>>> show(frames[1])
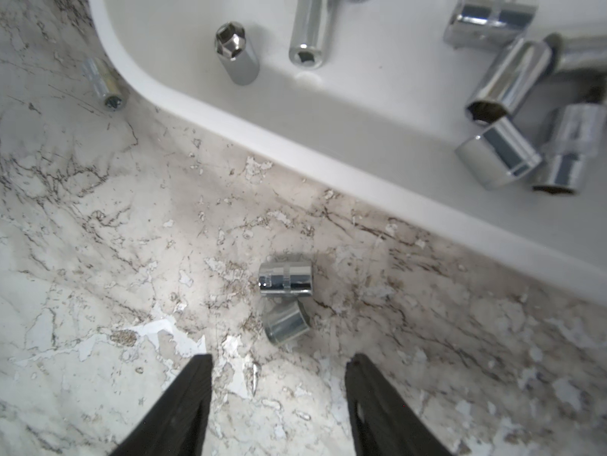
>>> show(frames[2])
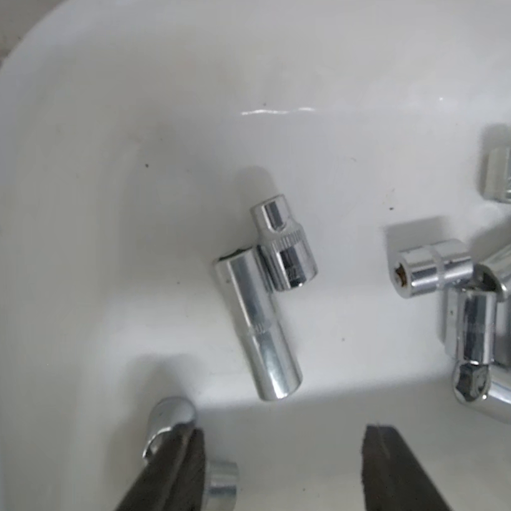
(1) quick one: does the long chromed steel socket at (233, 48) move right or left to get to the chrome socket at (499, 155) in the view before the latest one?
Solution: right
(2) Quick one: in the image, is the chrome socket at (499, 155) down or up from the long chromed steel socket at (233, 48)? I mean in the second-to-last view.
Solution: down
